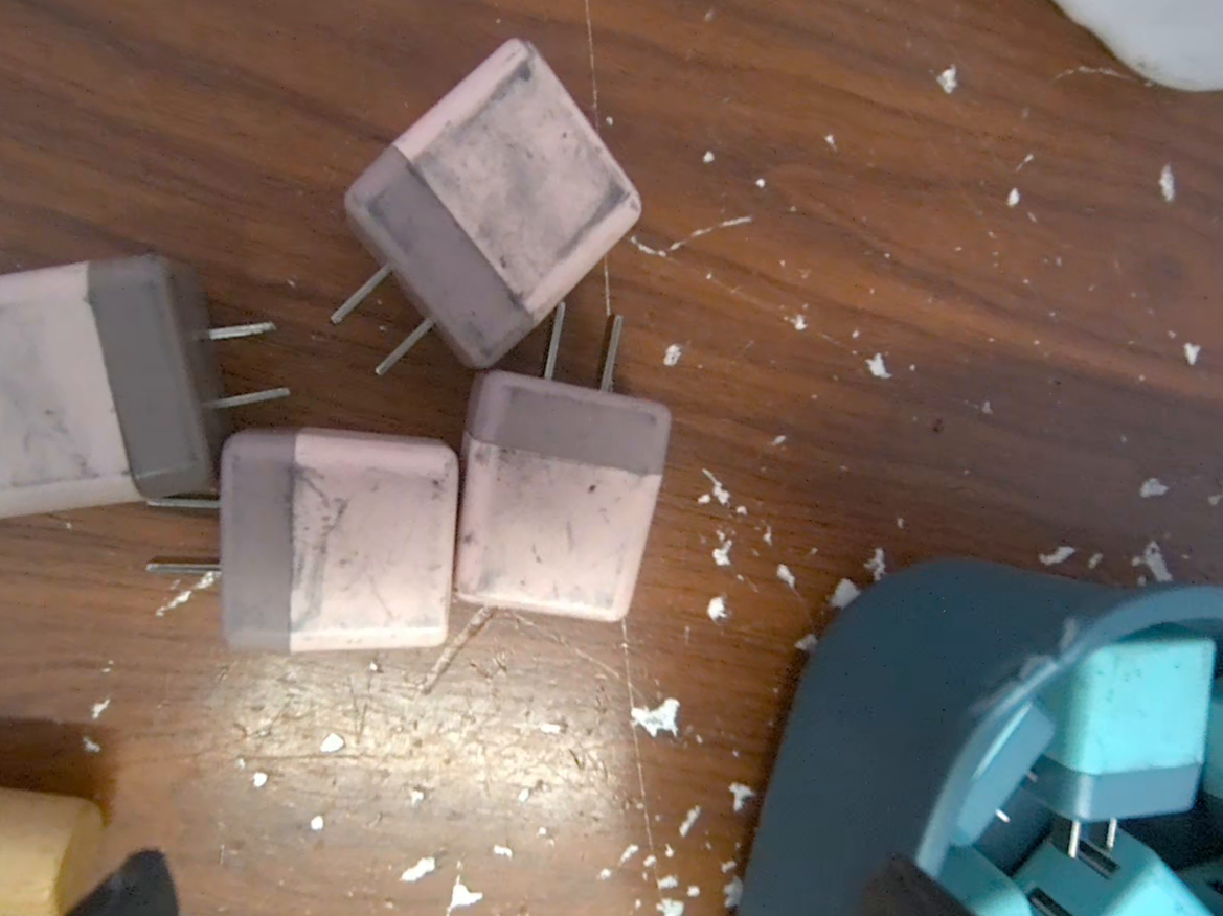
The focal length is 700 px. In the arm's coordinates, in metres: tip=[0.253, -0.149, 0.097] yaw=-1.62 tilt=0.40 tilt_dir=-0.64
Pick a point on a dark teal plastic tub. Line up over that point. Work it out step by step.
Dark teal plastic tub: at (938, 655)
Going straight down, the gripper lands at: (436, 630)
Gap right in the image ≈ 0.097 m
Gap up in the image ≈ 0.006 m, after correcting for the viewing angle (in raw pixels, the point is below the landing spot)
Image right, in the arm's axes = (cos(yaw), sin(yaw)) = (cos(-1.62), sin(-1.62)) = (-0.049, -0.999)
Image up, in the arm's axes = (-sin(yaw), cos(yaw)) = (0.999, -0.049)
Move = gap right × image right + gap up × image up = 0.097 × (-0.049, -0.999) + 0.006 × (0.999, -0.049) = (0.001, -0.097) m
Goal = tip + move = (0.253, -0.149) + (0.001, -0.097) = (0.254, -0.246) m
Length of the move = √(0.001² + (-0.097)²) = 0.097 m
Already lined up (within 0.02 m)? 0.097 ≥ 0.02, so no
